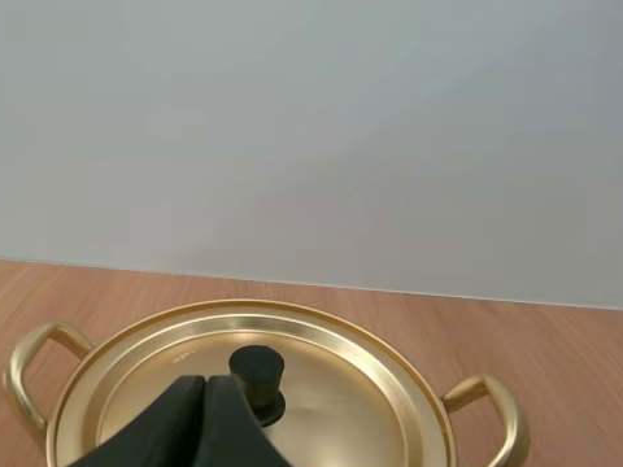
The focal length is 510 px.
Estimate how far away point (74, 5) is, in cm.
34.1
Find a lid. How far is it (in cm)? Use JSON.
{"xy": [362, 428], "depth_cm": 22.0}
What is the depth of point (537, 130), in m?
0.37
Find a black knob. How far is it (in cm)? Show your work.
Location: (256, 363)
Edge pixels: (247, 347), (282, 414)
Apparent span = √((282 − 247)² + (414 − 347)²) = 76 px
Actual span ≈ 3.2 cm
Depth = focal length × actual span ÷ apparent span = 510 × 3.2 ÷ 76 = 21.5 cm
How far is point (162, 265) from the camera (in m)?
0.44
